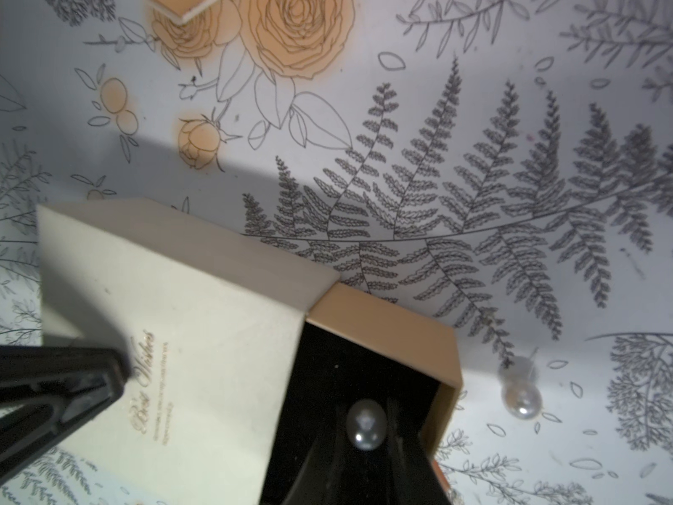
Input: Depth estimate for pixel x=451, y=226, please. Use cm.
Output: 9.7 cm
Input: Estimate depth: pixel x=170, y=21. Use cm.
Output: 10.8 cm
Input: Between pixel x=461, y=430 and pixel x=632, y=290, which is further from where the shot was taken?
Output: pixel x=461, y=430
